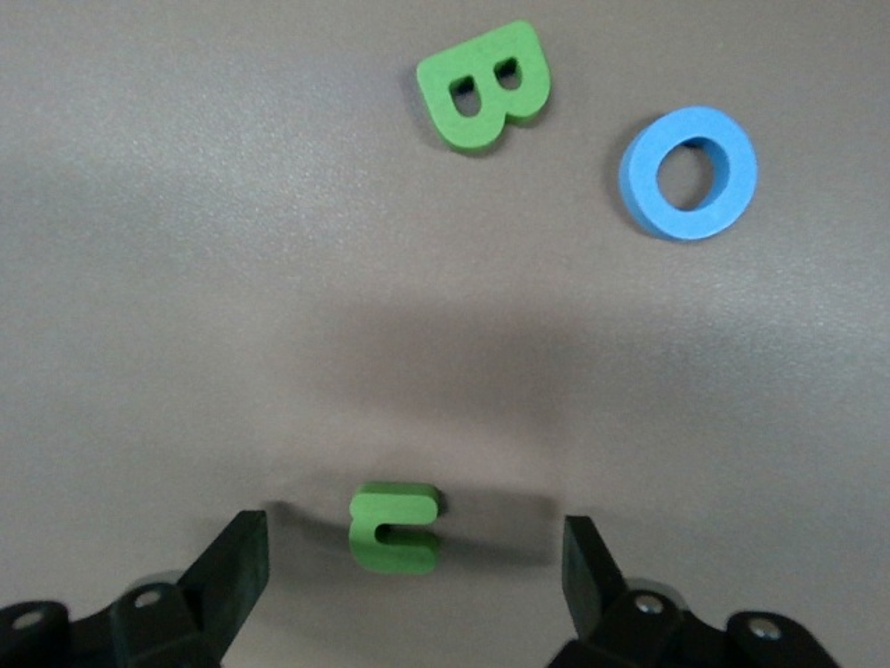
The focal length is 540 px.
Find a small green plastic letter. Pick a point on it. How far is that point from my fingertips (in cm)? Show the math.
Where the fingertips would meet: pixel (415, 543), depth ≈ 16.4 cm
Small green plastic letter: pixel (474, 63), depth ≈ 13.1 cm
Forward = object depth - fingertip depth = 13.1 - 16.4 = -3.3 cm
Right of the fingertips ≈ 1.7 cm
Down from the fingertips ≈ -13.0 cm
Distance = sqrt(forward^2 + right^2 + down^2) = sqrt((-3.3)^2 + 1.7^2 + (-13.0)^2) = 13.5 cm
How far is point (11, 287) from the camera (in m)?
0.14
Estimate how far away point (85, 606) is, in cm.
15.6
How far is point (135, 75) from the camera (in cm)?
13.7
